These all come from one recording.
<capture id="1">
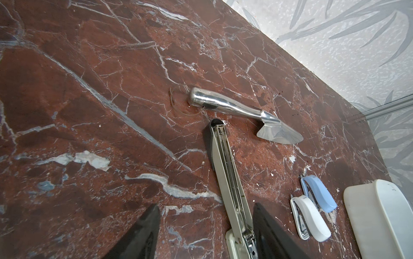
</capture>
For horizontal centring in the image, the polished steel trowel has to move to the left.
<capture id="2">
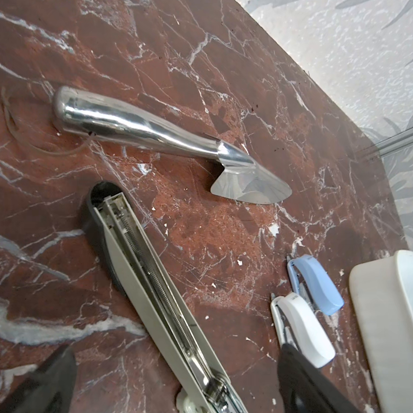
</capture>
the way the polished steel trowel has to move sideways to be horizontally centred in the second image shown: right.
